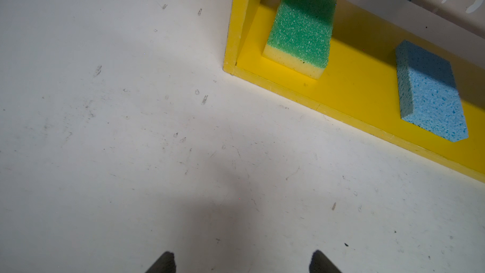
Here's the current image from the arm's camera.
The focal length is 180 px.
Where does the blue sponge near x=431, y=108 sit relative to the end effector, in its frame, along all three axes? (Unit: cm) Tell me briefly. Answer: You'd move 22.1 centimeters right, 4.1 centimeters up and 14.7 centimeters forward.
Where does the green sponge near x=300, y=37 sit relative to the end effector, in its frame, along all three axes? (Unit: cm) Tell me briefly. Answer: You'd move 6.2 centimeters right, 10.8 centimeters up and 16.1 centimeters forward.
